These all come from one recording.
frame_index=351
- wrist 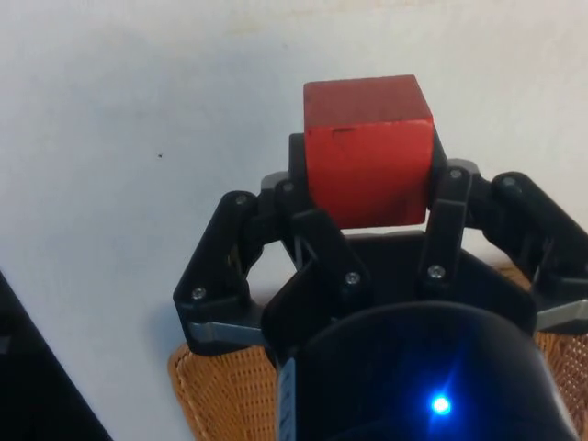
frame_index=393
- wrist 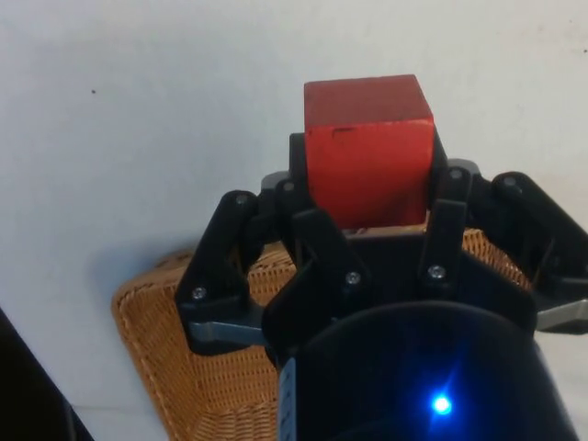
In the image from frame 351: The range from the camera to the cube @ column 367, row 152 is 18.2 cm.
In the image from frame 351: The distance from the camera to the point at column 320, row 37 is 37.0 cm.
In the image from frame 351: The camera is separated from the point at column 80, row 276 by 48.8 cm.
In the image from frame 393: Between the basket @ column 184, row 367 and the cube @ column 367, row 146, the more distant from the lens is the basket.
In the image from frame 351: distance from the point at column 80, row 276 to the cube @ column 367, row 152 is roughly 37.7 cm
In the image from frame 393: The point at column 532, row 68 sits 45.0 cm from the camera.
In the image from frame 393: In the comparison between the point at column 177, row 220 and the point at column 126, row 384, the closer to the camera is the point at column 177, row 220.
